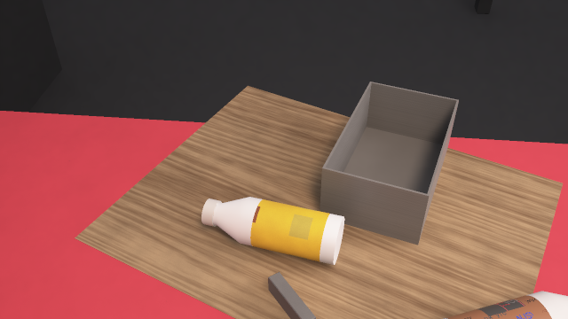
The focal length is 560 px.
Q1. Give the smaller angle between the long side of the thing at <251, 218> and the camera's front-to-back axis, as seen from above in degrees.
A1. Approx. 73°.

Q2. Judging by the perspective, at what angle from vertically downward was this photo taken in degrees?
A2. Approx. 50°.

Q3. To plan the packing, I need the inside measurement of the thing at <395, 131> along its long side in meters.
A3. Approx. 0.190 meters.

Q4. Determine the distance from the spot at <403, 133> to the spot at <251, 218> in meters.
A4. Approx. 0.292 meters.

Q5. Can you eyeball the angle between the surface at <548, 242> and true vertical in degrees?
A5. Approx. 86°.

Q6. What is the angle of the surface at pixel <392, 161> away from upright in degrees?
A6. Approx. 90°.

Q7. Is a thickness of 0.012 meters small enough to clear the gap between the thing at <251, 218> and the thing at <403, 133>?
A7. Yes.

